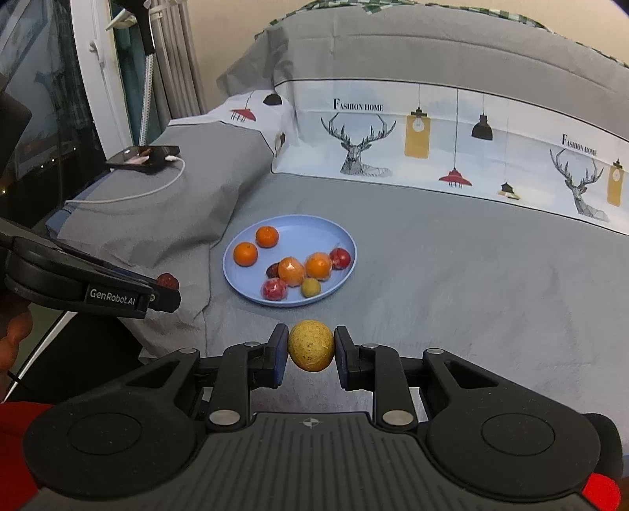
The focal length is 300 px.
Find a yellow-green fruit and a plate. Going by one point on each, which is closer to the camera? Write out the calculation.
Yellow-green fruit: pixel (311, 339), depth ≈ 12.4 cm
Plate: pixel (304, 235), depth ≈ 48.1 cm
Compare the depths: 12.4 < 48.1
Closer: yellow-green fruit
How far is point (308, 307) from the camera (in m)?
0.379
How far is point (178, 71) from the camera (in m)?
0.817
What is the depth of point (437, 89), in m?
0.573
